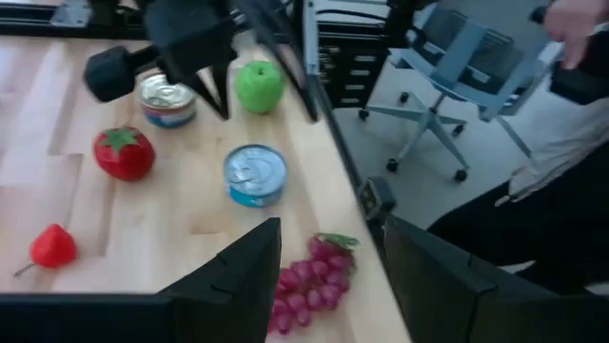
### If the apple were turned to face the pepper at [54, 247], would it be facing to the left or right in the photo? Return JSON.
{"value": "left"}

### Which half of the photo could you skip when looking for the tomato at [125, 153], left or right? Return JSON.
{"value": "right"}

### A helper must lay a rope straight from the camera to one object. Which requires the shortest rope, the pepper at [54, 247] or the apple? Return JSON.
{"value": "the pepper"}

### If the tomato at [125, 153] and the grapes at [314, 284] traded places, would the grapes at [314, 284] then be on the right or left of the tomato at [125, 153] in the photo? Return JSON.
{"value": "left"}

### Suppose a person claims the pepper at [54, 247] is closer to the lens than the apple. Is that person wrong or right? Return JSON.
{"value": "right"}

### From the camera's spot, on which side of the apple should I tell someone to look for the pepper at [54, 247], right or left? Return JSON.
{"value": "left"}

